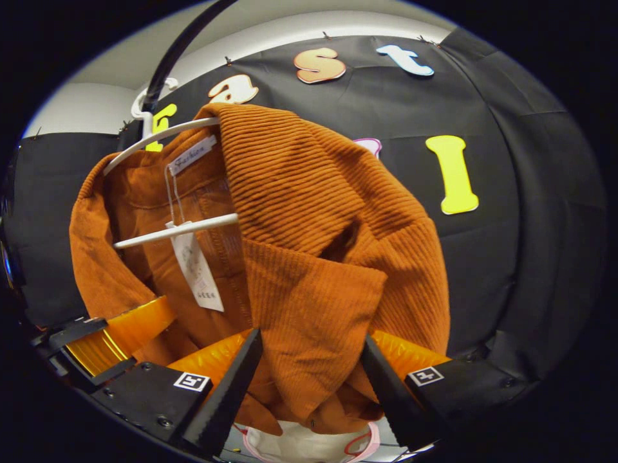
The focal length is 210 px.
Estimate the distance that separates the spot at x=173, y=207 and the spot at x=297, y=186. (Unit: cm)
About 12.1 cm.
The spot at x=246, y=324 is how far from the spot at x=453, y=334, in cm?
Approximately 93.4 cm.
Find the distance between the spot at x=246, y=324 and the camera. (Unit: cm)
15.3 cm from the camera.
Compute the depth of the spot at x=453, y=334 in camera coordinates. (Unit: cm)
Its depth is about 62.0 cm.
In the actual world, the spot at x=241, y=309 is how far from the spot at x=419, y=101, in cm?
approx 81.5 cm
